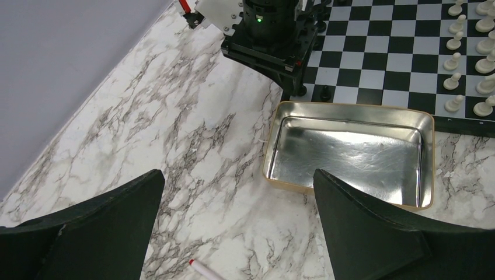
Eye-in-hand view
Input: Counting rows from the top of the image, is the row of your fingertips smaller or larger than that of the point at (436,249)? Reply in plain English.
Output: The row number is smaller for the fingertips.
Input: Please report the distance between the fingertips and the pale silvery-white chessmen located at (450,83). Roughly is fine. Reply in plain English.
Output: The gap between the jaw tips and the pale silvery-white chessmen located at (450,83) is about 336 millimetres.
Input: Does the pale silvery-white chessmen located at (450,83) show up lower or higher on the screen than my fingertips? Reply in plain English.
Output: In the picture, the pale silvery-white chessmen located at (450,83) appears higher than the fingertips.
